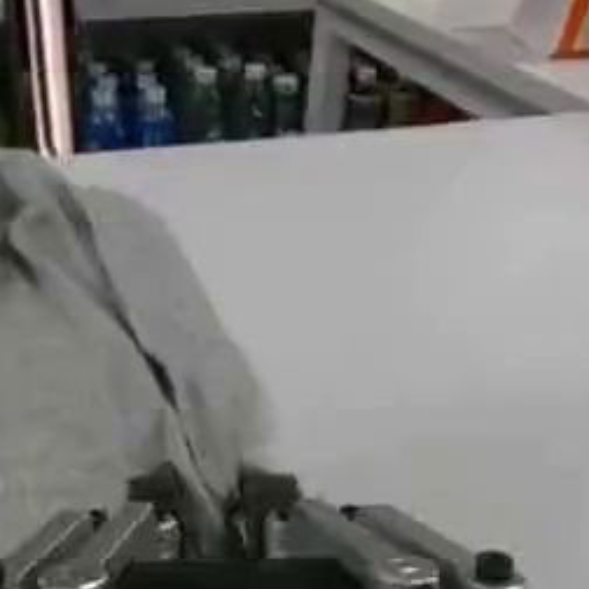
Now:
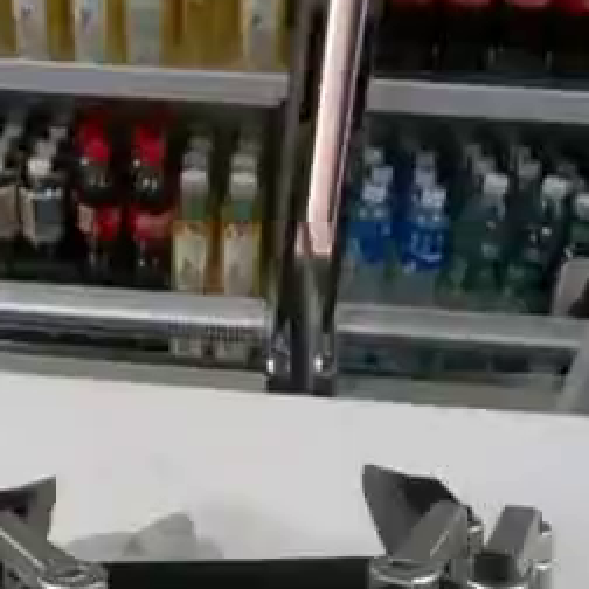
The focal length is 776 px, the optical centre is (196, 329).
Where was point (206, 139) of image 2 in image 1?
out of view
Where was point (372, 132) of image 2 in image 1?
[93, 50]
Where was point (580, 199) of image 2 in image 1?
[278, 79]
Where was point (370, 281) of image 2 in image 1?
hidden
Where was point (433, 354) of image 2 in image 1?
hidden
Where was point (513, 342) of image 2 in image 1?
hidden
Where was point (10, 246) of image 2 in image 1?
out of view
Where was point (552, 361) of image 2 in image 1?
hidden
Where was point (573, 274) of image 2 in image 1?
hidden
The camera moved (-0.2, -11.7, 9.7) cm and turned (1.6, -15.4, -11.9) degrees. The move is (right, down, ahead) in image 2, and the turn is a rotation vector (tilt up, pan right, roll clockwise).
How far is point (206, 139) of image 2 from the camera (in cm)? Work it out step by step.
In image 1: out of view, so can't triangulate
Depth by eye: about 117.7 cm
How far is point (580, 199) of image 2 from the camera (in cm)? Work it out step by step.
In image 1: (278, 79)
Lens distortion: small
Corrected for the turn = (278, 79) rotated by (-1.6, 15.4, 11.9) degrees = (550, 131)
Disparity in y = 131 - 199 = -68 px
Pixels from centre = 131 - 329 = -198 px
Depth = (focal length * move down - pixels from centre * move ahead) / disparity = (776 * (-11.7) - (-198) * 9.7) / (-68) = (-9079.2 - (-1920.6)) / (-68) = -7158.6 / (-68) = 105.3 cm
